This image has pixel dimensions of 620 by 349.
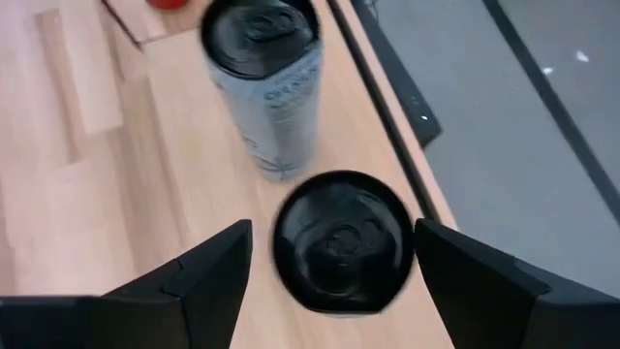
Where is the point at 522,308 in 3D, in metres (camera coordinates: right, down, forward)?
(0.041, 0.026, 0.060)

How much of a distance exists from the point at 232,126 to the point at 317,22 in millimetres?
171

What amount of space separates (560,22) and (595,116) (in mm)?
443

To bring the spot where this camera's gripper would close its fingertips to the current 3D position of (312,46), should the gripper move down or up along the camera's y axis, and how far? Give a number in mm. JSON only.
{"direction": "up", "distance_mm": 75}

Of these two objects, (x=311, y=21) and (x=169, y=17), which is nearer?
(x=311, y=21)

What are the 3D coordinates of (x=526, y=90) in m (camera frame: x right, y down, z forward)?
(0.900, -0.356, 1.284)

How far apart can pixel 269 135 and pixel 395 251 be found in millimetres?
100

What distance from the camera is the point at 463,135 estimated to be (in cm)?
123.1

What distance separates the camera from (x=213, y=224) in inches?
10.67

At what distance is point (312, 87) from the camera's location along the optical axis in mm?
156

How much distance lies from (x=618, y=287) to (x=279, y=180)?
1.47 metres

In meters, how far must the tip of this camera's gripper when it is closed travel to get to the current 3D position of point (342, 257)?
0.01

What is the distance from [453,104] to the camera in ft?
4.13

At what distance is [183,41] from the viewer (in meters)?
0.31

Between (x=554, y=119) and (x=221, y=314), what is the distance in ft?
5.19

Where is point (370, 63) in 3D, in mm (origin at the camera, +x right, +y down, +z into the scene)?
(68, -125, 346)

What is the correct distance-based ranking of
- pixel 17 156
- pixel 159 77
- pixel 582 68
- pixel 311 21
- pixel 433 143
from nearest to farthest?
pixel 311 21 → pixel 159 77 → pixel 17 156 → pixel 433 143 → pixel 582 68

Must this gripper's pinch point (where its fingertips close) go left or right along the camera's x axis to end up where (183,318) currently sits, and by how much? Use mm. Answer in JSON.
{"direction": "left", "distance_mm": 34}

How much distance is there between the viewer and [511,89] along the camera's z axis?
50.51 inches

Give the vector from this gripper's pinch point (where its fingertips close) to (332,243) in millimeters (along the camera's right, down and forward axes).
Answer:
(-2, 5, 3)

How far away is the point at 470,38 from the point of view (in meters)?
1.33

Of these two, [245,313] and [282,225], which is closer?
[282,225]

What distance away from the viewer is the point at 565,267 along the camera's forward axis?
3.705 feet

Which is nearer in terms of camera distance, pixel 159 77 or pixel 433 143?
pixel 159 77

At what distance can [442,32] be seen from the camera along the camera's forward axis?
52.51 inches

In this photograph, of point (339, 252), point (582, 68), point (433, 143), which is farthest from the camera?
point (582, 68)

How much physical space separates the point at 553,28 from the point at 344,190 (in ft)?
5.73
